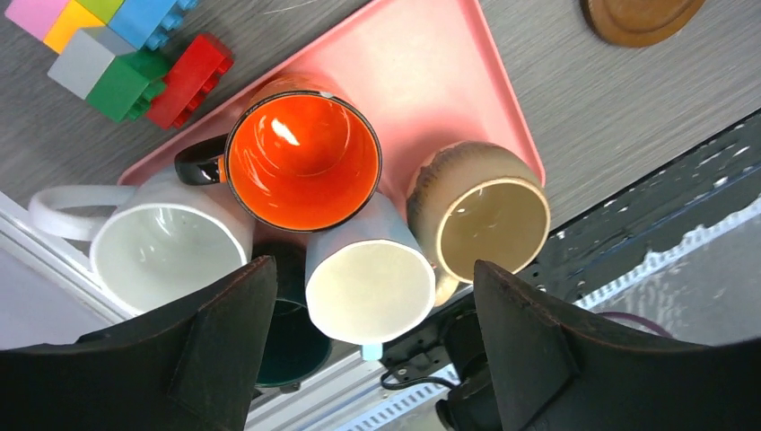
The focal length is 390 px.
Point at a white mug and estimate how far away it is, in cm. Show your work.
Location: (371, 280)
Endpoints: (331, 228), (398, 336)
Apparent size = √((398 − 331)² + (336 − 228)²) = 127 px
Actual size ≈ 8.6 cm
Distance = focal length × actual size ÷ apparent size = 390 × 8.6 ÷ 127 = 26.4 cm
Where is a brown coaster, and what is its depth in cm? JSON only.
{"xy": [633, 22], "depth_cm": 29.8}
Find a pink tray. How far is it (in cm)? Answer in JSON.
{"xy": [407, 56], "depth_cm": 28.7}
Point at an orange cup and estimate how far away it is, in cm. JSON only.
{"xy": [294, 159], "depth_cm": 29.8}
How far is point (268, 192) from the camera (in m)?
0.251
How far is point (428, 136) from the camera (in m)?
0.320
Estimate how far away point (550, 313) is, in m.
0.088
